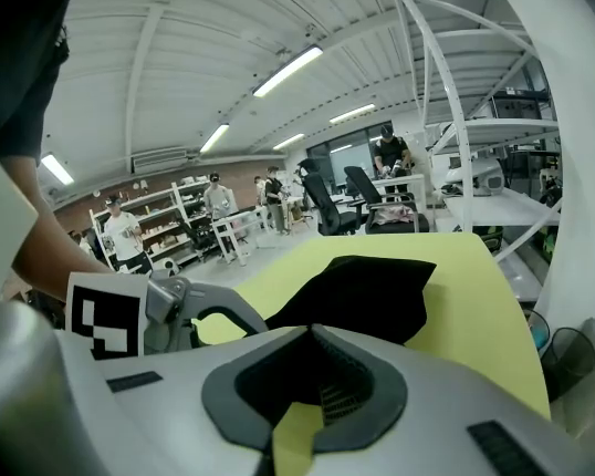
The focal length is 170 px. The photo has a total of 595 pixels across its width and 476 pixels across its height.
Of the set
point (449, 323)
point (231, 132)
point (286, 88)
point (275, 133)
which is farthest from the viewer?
point (275, 133)

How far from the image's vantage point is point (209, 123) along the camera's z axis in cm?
308.1

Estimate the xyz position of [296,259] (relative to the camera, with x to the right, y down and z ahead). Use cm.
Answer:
(-0.2, 7.2, 55.4)

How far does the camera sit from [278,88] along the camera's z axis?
259.2 cm

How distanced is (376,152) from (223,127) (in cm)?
288.3

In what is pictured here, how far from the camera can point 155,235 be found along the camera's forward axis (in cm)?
332.2

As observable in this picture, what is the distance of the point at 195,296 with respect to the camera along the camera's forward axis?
14.6 cm

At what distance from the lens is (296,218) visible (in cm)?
391.9

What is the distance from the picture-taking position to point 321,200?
172.1cm

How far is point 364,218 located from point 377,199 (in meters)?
0.344

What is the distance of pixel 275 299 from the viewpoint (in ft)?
1.221

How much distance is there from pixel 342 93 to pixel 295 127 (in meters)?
1.666

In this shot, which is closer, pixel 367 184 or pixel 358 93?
pixel 367 184

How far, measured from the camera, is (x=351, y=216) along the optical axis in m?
1.807

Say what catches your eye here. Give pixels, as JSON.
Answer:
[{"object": "bag", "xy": [371, 291]}]

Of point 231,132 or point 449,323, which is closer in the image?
point 449,323

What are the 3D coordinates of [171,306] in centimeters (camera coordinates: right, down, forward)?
(-10.4, 5.5, 11.6)
